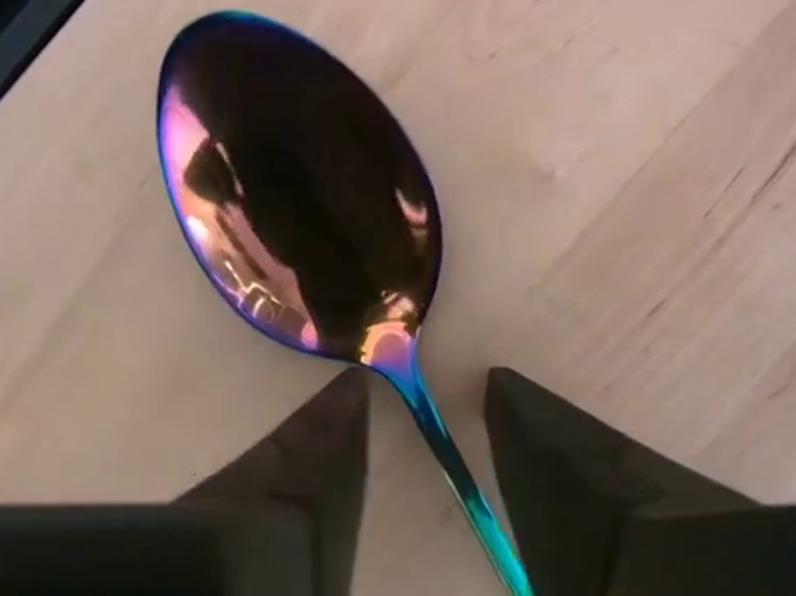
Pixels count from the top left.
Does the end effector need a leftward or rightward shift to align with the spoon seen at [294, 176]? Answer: left
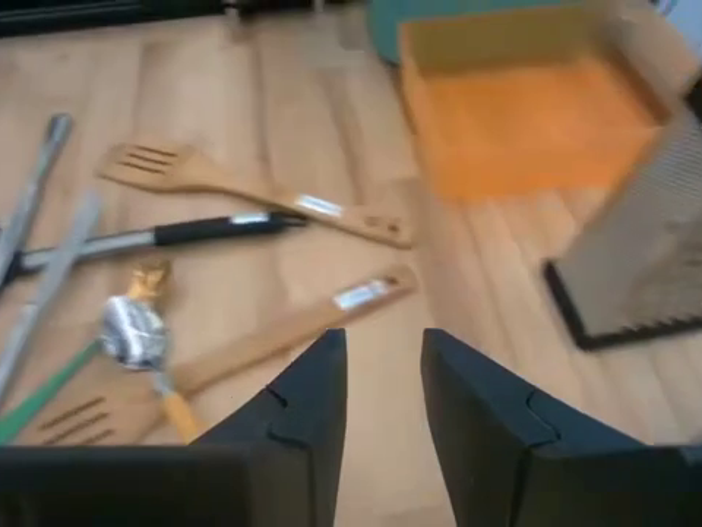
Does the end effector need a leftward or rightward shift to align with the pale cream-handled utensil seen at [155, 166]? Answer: left
